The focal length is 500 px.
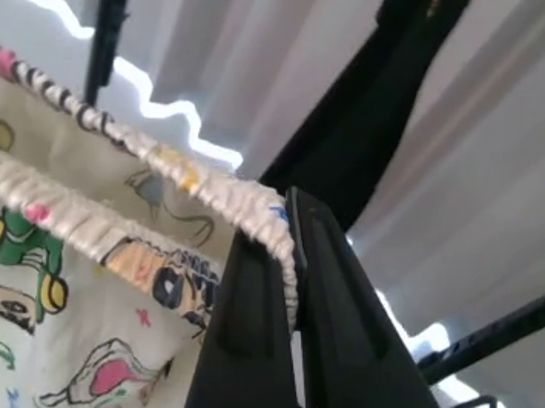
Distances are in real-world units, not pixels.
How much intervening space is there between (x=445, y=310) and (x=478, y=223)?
0.247 metres

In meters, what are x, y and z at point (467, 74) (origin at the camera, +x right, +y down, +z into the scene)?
(0.347, -0.232, 0.915)

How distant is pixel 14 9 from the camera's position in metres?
1.450

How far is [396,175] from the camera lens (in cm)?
109.0

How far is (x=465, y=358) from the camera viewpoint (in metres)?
0.673

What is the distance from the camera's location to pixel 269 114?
3.943 ft

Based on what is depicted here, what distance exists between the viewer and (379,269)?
120.9 centimetres

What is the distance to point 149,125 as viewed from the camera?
1389mm

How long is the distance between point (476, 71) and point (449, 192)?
246mm

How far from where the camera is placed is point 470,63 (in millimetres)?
905

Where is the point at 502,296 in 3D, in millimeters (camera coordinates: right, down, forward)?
(481, 195, 1062)

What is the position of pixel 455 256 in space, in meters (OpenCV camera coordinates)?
(0.391, 0.114, 1.089)

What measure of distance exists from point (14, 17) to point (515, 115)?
4.474ft

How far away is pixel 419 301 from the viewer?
118.5 cm

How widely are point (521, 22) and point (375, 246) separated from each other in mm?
550

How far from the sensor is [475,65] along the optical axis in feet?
2.958

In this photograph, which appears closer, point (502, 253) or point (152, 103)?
point (502, 253)

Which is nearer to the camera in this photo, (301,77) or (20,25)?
(301,77)

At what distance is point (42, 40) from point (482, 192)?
4.110 feet

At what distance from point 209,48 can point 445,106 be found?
0.583 metres
